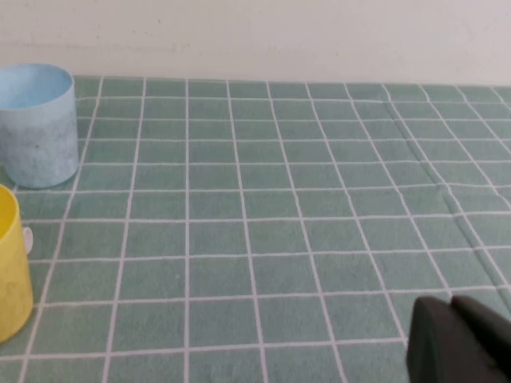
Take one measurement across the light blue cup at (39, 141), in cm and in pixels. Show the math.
Physical size ≈ 10.7 cm
Endpoints: (39, 64), (39, 187)
Size in the image = 187 - 64 = 123 px
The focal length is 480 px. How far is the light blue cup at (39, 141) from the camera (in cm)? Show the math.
Distance from the camera = focal length × physical size / size in the image = 480 × 10.7 / 123 = 41.8 cm
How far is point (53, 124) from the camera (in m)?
0.386
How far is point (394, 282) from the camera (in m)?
0.380
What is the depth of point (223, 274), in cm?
37.0
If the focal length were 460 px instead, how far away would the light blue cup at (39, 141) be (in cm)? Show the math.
Distance from the camera = focal length × physical size / size in the image = 460 × 10.7 / 123 = 40.0 cm
